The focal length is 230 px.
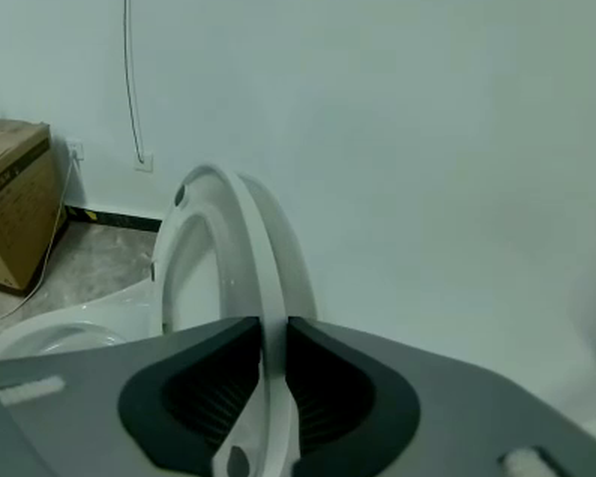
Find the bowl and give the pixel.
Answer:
(83,321)

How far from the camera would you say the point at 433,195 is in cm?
29.3

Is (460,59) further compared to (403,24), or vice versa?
(403,24)

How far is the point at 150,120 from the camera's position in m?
0.719

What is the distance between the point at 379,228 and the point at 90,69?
1.101 m

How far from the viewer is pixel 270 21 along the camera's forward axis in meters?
0.576

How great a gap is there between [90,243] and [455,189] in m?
1.354

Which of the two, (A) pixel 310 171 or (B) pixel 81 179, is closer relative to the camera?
(A) pixel 310 171

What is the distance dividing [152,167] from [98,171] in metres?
0.278

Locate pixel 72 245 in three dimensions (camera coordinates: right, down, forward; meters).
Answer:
(-1.077, 0.063, 0.799)

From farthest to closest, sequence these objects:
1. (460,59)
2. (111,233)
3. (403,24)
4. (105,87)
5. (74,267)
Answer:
(111,233)
(74,267)
(105,87)
(403,24)
(460,59)

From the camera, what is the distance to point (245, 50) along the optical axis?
631mm

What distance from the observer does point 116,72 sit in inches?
21.61

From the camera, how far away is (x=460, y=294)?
0.828ft

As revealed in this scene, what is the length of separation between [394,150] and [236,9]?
0.736 m

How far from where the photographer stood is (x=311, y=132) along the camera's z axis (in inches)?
25.22

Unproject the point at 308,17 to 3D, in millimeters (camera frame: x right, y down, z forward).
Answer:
(55, -777, 587)

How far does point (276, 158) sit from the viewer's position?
91.5cm
